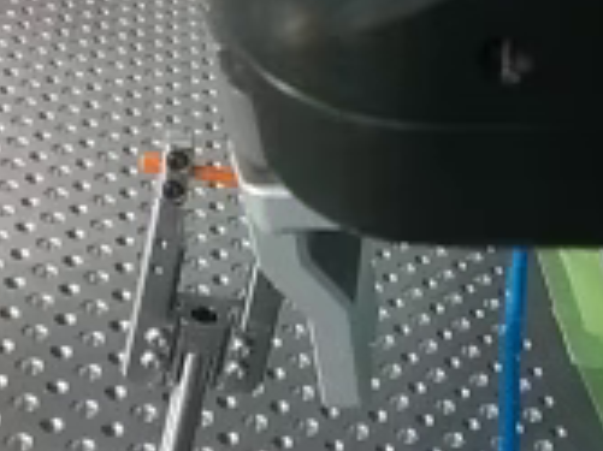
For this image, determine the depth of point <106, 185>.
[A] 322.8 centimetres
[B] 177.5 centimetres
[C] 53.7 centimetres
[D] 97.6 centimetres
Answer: [C]
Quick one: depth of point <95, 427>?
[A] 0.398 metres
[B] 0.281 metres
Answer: [A]
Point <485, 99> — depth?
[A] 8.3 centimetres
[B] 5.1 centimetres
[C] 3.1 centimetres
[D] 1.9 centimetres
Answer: [A]
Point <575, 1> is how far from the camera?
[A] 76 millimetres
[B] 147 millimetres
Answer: [A]
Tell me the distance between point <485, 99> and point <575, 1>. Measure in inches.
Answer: 0.4 inches
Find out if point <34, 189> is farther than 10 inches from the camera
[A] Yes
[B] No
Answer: [A]
